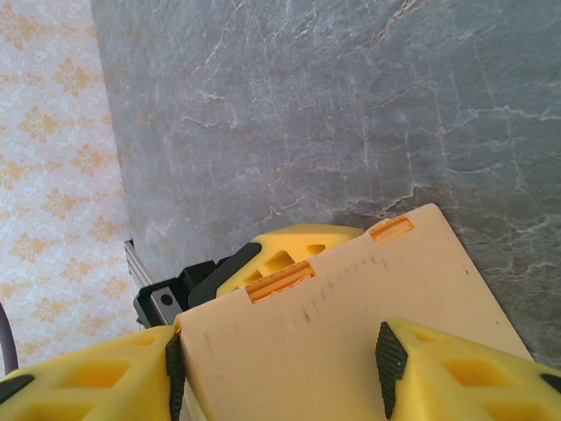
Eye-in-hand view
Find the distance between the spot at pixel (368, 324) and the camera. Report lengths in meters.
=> around 0.098 meters
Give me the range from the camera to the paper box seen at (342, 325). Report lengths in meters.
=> around 0.095 meters
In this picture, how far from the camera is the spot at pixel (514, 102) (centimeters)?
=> around 10.2 centimeters
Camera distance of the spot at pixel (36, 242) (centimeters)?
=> around 60.5 centimeters
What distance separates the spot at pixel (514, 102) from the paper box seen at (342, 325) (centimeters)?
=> around 8.4 centimeters
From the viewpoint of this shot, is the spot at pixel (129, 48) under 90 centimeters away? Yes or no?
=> yes
